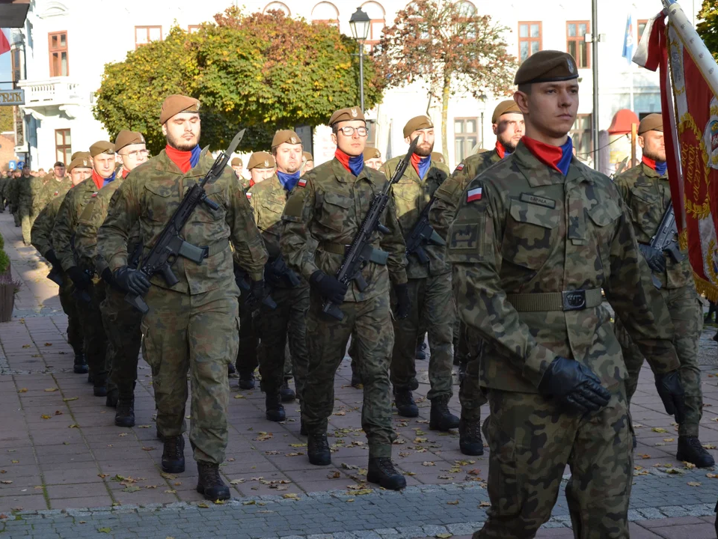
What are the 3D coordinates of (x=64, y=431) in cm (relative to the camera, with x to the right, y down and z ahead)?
(-211, 116, 804)

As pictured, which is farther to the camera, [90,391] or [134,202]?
[90,391]

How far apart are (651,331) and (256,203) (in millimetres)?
6204

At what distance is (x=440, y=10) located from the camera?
1400 inches

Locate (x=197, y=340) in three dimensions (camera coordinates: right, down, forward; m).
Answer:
(-0.92, 0.40, 6.34)

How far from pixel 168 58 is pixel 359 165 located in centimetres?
3219

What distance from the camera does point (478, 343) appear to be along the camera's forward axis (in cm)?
688

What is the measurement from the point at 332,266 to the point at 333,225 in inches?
10.0

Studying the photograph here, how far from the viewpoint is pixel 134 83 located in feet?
126

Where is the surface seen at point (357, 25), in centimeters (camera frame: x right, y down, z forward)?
(-2, -507, 2331)

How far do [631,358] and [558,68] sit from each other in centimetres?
344

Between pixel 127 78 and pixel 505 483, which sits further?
pixel 127 78

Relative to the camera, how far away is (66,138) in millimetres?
51121

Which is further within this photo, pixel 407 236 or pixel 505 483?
pixel 407 236

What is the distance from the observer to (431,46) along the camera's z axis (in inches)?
1382

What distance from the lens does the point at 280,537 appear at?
546 cm

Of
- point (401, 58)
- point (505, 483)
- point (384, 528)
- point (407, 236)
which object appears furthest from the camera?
point (401, 58)

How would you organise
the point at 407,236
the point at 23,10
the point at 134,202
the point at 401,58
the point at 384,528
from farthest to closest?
the point at 401,58
the point at 23,10
the point at 407,236
the point at 134,202
the point at 384,528

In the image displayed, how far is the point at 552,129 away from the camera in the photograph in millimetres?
3983

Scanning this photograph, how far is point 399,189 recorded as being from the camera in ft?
28.8

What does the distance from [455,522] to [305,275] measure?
177cm

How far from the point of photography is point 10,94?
20.1 m

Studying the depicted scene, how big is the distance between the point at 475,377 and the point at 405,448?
2.39 ft
